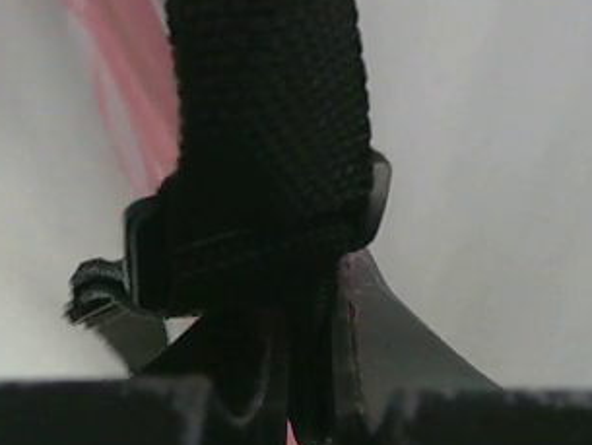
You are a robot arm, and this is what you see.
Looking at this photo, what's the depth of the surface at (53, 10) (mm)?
About 288 mm.
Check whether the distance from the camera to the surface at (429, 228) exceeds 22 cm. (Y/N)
Y.
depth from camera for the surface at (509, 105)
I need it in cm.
About 49.5 cm.
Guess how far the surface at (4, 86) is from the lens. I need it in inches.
About 11.4 in.
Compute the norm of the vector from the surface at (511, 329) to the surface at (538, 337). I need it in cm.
About 4.7 cm.
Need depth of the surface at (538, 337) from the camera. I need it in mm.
About 640 mm.
